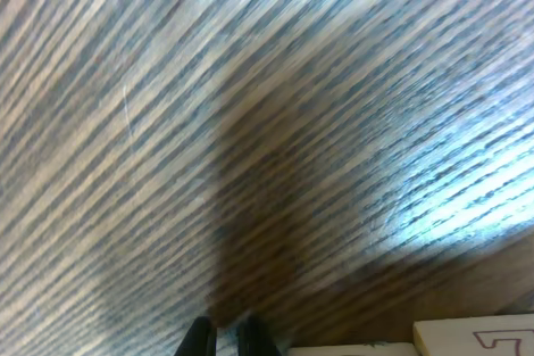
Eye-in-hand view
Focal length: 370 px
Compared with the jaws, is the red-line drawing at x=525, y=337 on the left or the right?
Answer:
Right.
